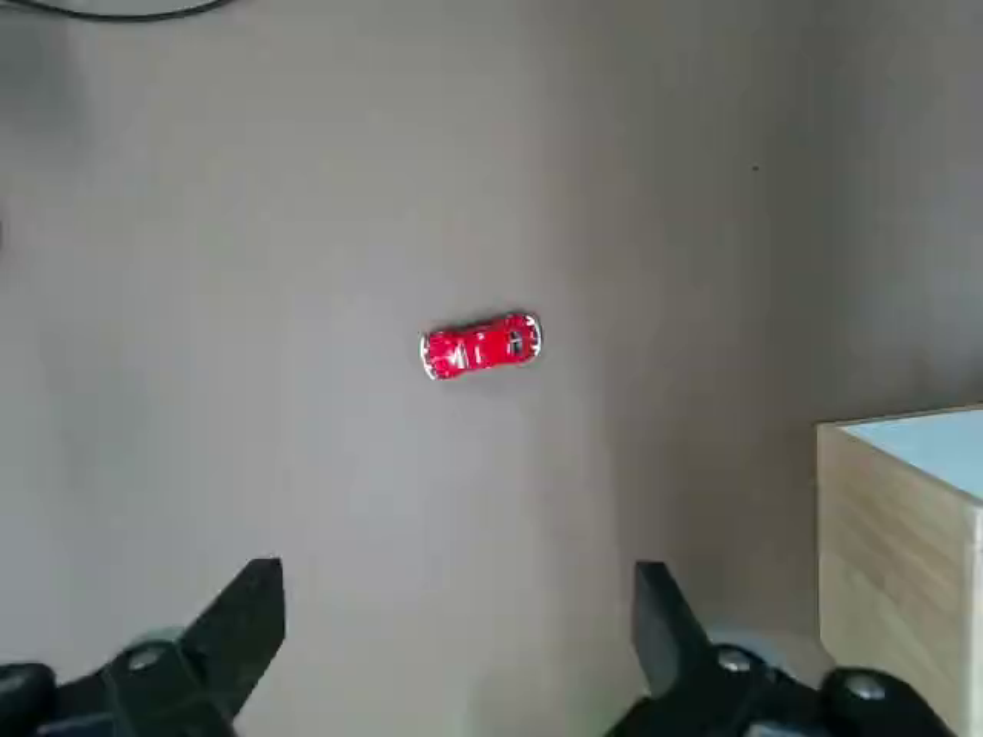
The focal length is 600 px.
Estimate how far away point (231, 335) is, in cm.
60.0
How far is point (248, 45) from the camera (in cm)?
54.8
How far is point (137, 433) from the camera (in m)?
0.62
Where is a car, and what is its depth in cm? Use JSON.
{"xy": [479, 344], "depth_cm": 57.8}
